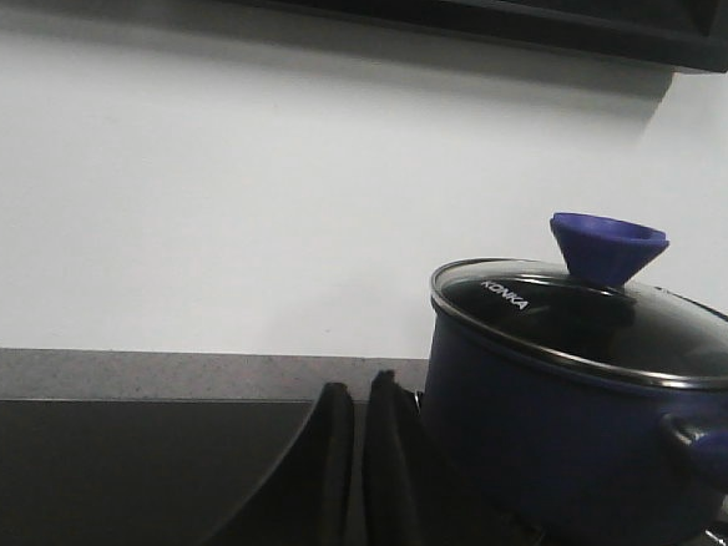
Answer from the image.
### Less than 40 inches from the camera: is that where the point at (166, 355) is?
yes

### Is the point at (383, 403) more remote from the camera than the point at (514, 339)?
no

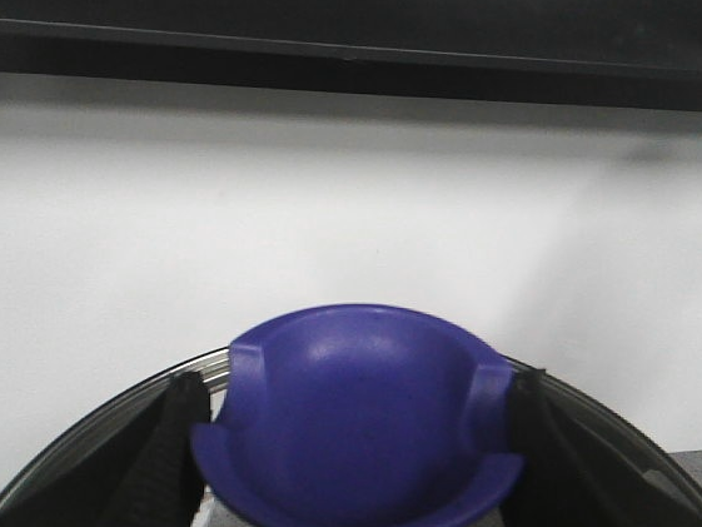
### Less than 4.8 inches from the camera: is that where the point at (106, 25) is?
no

### Is the point at (335, 276) more remote from the camera than the point at (613, 86)?
yes

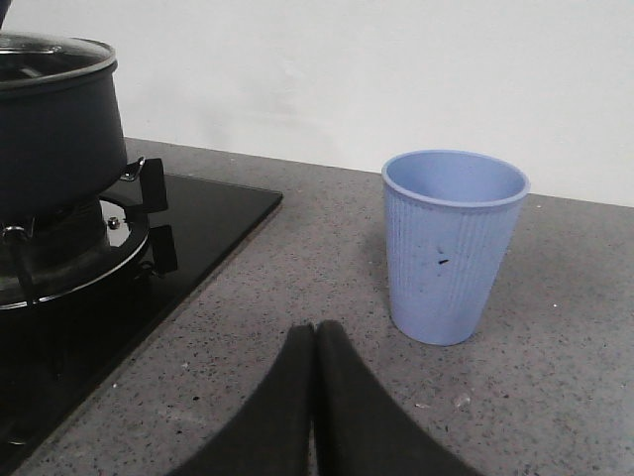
### Less than 5.9 inches from the camera: is that where the point at (503, 343) is?
no

### Is the point at (87, 243) more remote from the camera than the point at (328, 203)?
no

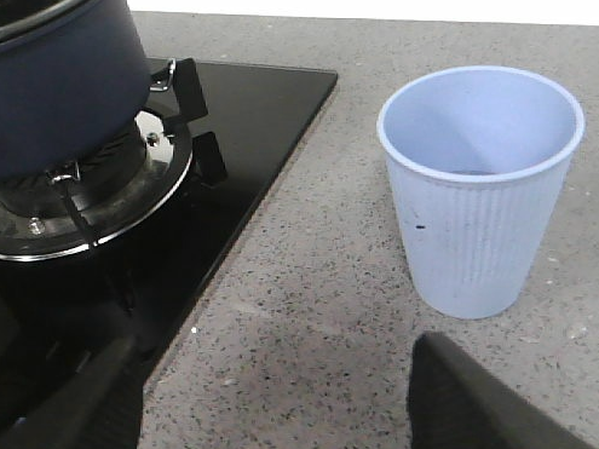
### Less than 6 inches from the camera: is that where the point at (120, 132) is?
no

